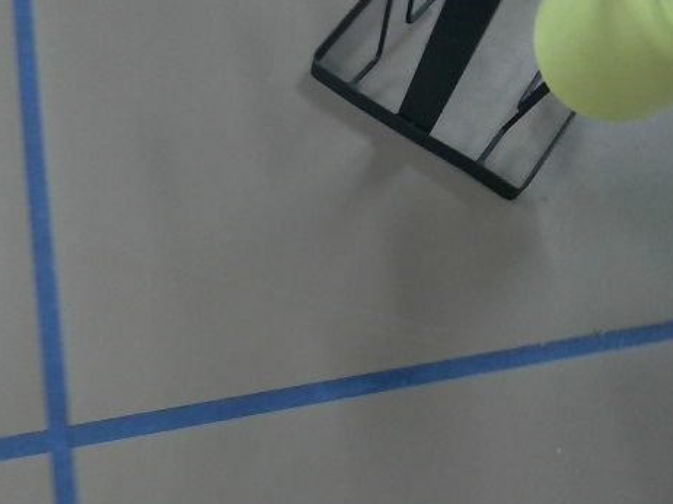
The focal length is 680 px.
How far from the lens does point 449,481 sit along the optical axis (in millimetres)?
317

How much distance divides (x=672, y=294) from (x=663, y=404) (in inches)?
2.30

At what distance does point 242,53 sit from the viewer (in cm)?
37.0

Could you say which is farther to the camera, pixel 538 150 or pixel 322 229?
pixel 538 150

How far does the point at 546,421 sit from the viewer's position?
332 mm

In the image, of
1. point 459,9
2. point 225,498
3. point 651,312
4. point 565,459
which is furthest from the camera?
point 651,312

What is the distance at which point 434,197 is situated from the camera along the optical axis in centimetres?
36.0

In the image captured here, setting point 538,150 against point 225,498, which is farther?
point 538,150

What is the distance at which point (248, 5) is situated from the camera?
37.9cm

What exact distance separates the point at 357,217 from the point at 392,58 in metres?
0.097

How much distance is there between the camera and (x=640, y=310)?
0.356 metres

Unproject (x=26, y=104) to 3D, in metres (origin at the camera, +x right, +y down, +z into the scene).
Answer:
(-0.158, -0.076, 0.344)

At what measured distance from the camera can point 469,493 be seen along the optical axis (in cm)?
31.6

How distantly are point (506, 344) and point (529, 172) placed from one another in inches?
3.79

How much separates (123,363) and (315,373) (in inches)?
3.54

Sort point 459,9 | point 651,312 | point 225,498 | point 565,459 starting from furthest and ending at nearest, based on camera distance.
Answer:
point 651,312
point 565,459
point 225,498
point 459,9

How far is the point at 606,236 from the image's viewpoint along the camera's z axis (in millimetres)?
367

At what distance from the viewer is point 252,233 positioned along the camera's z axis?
340mm

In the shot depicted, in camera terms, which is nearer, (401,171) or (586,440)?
(586,440)

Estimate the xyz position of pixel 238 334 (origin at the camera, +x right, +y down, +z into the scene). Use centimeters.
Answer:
(-4.7, 4.0, 32.4)

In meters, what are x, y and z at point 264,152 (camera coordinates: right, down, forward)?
(-0.038, -0.052, 0.354)

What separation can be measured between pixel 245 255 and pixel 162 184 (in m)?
0.056

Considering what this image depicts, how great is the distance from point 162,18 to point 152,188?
10.1cm
